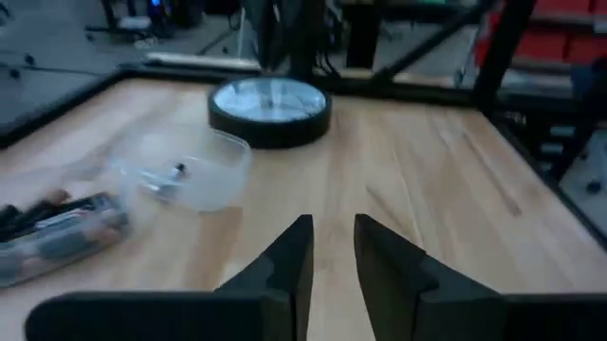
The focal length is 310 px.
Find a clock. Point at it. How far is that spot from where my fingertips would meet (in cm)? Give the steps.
Where the fingertips would meet: at (334, 228), depth: about 11.0 cm
Clock: at (270, 110), depth: about 45.9 cm
Ahead = object depth - fingertip depth = 45.9 - 11.0 = 34.9 cm
Right of the fingertips: about -6.3 cm
Down from the fingertips: about -11.4 cm
Total distance = sqrt(ahead^2 + right^2 + down^2) = sqrt(34.9^2 + (-6.3)^2 + (-11.4)^2) = 37.3 cm
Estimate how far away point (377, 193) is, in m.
0.370
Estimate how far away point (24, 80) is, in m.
2.427
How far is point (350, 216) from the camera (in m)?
0.334
